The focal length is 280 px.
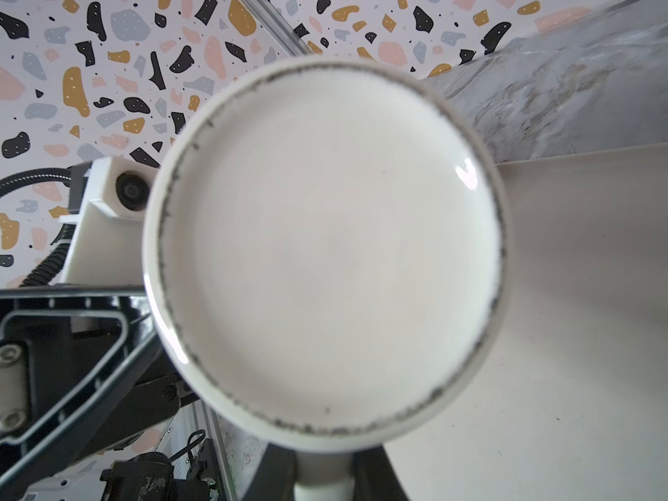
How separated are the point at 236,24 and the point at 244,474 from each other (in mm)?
784

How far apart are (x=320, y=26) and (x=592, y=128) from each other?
529mm

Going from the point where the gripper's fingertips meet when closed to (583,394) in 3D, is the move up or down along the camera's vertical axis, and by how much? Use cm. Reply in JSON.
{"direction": "down", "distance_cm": 4.2}

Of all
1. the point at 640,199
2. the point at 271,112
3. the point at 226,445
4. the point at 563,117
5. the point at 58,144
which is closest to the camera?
the point at 271,112

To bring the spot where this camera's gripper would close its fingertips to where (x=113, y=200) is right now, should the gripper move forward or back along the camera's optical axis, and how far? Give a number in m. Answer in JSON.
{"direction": "forward", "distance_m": 0.041}

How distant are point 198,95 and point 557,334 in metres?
0.69

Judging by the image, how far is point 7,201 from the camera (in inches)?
18.57

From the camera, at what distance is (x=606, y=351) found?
0.20 metres

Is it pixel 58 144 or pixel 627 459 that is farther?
pixel 58 144

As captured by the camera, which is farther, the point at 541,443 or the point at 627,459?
the point at 541,443

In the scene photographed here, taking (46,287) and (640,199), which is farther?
(640,199)

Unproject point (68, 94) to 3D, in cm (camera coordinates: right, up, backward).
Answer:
(-48.0, 26.2, -48.8)

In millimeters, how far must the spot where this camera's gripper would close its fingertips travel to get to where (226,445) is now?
475

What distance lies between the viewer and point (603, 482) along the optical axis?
175mm

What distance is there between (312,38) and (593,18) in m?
0.50

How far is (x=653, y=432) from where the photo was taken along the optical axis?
171 mm

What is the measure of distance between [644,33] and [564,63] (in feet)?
0.20

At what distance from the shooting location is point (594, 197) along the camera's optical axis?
0.25 metres

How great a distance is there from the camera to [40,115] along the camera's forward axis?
47.5cm

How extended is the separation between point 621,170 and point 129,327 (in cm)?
35.2

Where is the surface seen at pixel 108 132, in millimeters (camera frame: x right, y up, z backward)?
(-436, 213, -526)

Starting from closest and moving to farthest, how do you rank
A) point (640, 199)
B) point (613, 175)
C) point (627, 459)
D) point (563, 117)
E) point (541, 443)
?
point (627, 459) → point (541, 443) → point (640, 199) → point (613, 175) → point (563, 117)

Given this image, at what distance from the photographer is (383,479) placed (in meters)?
0.06

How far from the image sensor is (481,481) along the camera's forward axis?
0.21 metres

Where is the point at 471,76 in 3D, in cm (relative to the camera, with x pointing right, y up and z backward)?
(21.1, 24.9, -43.6)

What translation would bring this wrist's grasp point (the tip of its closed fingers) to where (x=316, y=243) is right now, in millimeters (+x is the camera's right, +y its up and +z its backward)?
(-1, 51, 42)

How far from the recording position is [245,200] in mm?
54
